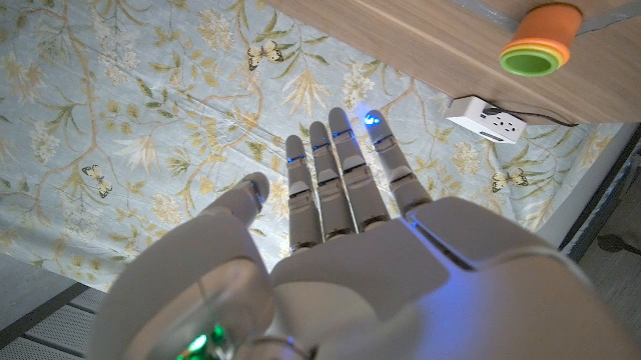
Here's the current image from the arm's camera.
**Question:** Given 300 mm, is the point at (516,120) nearer the camera than that? Yes or no?
**Answer:** No

**Question:** So how far is the point at (106,84) from the point at (439,132) in mm?
**Answer:** 823 mm

**Question:** Does the point at (393,45) or the point at (112,261) sit farther from the camera?
**Answer:** The point at (112,261)

**Question:** Find the distance between the point at (300,80) and the camera. Measure in mm.
**Answer:** 536 mm

